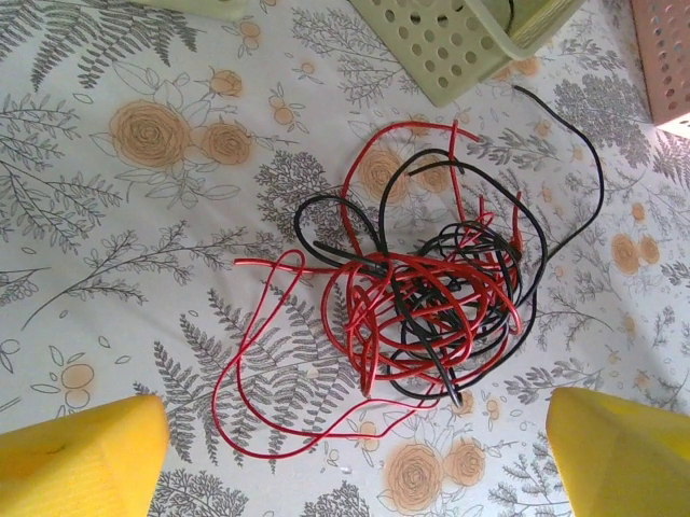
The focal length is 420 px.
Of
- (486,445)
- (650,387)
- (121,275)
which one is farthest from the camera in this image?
(650,387)

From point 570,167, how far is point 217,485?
375 mm

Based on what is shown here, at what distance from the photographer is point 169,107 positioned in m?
0.236

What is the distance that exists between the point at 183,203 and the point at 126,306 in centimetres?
6.2

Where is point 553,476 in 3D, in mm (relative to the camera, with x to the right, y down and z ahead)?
(148, 158, 301)

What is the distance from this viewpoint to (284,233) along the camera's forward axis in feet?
0.823

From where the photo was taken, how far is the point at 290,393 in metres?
0.234

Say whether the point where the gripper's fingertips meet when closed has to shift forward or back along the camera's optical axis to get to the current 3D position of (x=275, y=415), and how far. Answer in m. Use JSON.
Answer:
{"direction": "forward", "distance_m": 0.134}

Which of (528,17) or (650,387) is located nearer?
(650,387)

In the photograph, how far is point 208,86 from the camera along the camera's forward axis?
249 millimetres

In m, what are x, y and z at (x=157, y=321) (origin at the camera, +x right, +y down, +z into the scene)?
(-0.097, 0.032, 0.213)

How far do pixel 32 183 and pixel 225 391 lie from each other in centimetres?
13.9

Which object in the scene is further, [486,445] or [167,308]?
[486,445]

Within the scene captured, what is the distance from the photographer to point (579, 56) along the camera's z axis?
42.4cm

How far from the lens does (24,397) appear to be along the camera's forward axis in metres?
0.184

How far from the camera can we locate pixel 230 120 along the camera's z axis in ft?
0.822

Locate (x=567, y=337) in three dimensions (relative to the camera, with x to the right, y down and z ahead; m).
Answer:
(0.176, 0.063, 0.336)

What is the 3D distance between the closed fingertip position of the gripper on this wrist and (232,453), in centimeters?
15.1

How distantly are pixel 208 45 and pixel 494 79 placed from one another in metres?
0.237

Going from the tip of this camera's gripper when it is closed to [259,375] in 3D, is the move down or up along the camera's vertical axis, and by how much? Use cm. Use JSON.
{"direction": "down", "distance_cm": 2.9}

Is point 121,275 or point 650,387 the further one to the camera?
point 650,387

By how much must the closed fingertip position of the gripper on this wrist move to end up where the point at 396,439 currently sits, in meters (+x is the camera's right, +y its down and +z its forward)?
(0.027, 0.076, 0.161)

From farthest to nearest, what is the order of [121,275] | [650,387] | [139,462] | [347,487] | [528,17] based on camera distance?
[528,17] > [650,387] > [347,487] > [121,275] > [139,462]

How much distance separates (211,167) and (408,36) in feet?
0.551

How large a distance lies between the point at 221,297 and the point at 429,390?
141mm

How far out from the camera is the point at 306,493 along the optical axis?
22.6 cm

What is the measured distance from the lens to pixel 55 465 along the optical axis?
0.210 ft
